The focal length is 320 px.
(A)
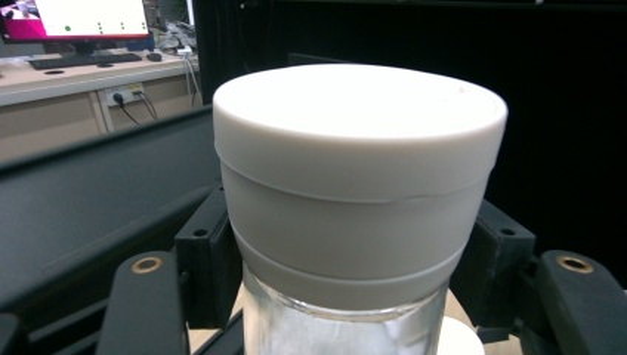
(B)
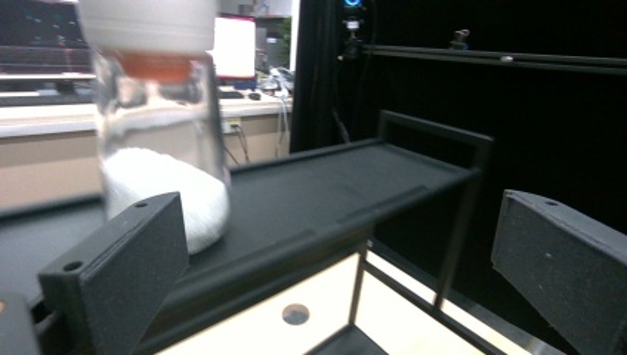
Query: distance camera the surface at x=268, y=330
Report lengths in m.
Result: 0.51
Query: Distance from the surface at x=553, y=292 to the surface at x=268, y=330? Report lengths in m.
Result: 0.51
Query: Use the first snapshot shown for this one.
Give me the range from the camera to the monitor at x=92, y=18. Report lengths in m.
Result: 1.55
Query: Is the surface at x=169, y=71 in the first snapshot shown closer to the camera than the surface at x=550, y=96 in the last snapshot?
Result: nope
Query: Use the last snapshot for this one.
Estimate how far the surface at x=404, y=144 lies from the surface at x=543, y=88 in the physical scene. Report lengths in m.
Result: 0.49
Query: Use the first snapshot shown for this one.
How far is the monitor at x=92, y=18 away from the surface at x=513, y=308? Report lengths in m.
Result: 2.03
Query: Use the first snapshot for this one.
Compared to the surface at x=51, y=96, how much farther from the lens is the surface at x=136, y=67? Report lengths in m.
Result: 0.28
